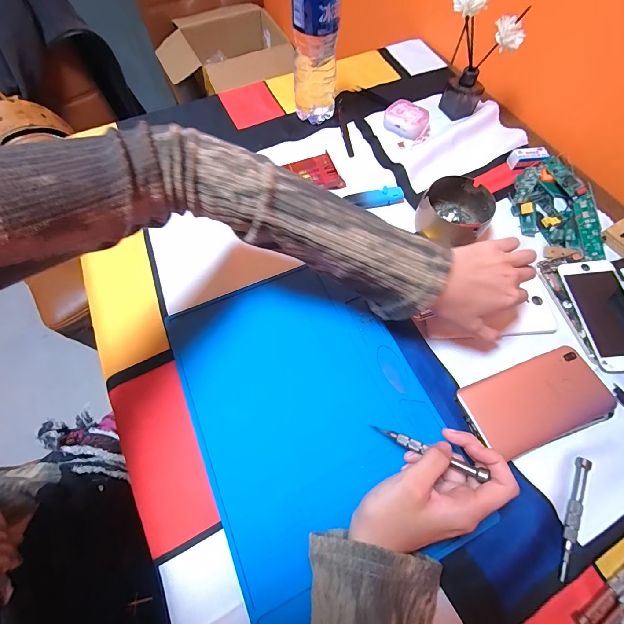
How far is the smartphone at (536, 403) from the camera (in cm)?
31.8
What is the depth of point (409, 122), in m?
0.477
